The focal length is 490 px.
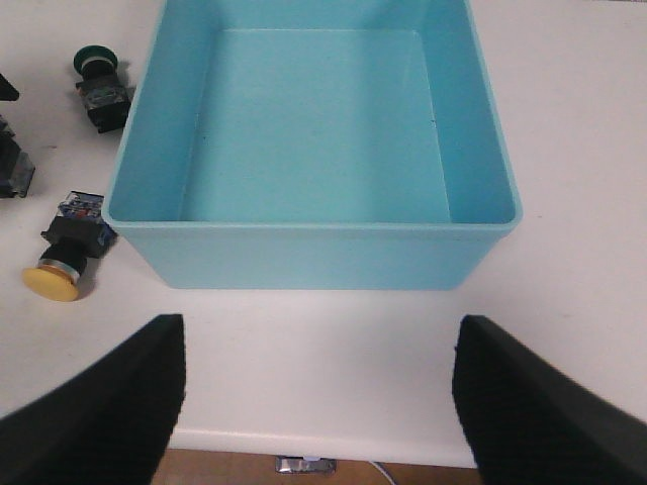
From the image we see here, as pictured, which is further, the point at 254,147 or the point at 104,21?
the point at 104,21

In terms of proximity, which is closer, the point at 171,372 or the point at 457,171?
the point at 171,372

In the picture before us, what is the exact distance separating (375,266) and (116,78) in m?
0.30

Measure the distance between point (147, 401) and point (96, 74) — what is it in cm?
43.2

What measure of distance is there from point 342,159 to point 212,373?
204mm

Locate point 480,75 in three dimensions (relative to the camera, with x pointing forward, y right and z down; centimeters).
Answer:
(34.4, 10.6, -10.8)

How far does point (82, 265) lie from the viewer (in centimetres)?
36.1

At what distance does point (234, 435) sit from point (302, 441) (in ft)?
0.14

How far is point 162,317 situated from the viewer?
0.360 feet

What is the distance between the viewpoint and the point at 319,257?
310mm

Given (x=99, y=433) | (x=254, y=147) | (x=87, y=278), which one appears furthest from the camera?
(x=254, y=147)

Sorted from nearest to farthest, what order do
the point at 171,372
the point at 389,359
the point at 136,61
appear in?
the point at 171,372, the point at 389,359, the point at 136,61

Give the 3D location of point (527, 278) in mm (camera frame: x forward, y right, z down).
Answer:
(377, 151, 35)

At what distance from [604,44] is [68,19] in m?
0.56

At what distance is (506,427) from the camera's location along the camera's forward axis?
92 millimetres

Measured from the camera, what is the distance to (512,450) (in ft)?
0.29

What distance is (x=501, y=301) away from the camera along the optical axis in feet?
1.20

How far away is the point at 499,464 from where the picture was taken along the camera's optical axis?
0.10 m

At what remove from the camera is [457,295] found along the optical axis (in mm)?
367

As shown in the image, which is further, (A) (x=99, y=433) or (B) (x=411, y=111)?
(B) (x=411, y=111)

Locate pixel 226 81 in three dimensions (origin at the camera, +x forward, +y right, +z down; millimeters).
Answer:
(475, -96, -144)

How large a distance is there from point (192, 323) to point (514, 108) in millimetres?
346

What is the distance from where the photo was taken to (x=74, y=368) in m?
0.34
